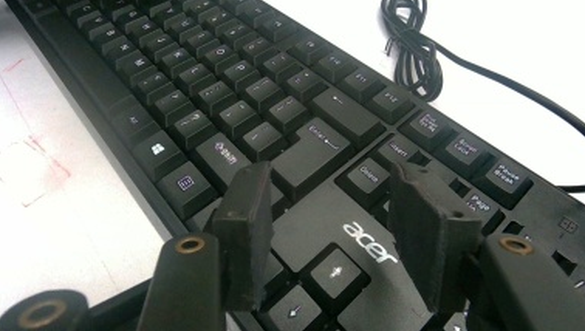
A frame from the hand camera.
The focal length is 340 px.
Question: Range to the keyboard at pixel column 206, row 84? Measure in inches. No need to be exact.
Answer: 7 inches

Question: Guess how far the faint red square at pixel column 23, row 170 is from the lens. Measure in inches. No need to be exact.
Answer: 7 inches

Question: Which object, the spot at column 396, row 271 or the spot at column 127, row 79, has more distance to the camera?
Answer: the spot at column 127, row 79

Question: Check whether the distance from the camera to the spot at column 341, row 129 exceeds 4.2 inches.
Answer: yes

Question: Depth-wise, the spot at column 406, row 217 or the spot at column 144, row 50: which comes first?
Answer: the spot at column 406, row 217

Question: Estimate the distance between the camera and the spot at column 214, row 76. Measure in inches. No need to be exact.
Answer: 7 inches

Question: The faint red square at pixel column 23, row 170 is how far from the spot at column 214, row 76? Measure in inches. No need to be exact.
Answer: 4 inches

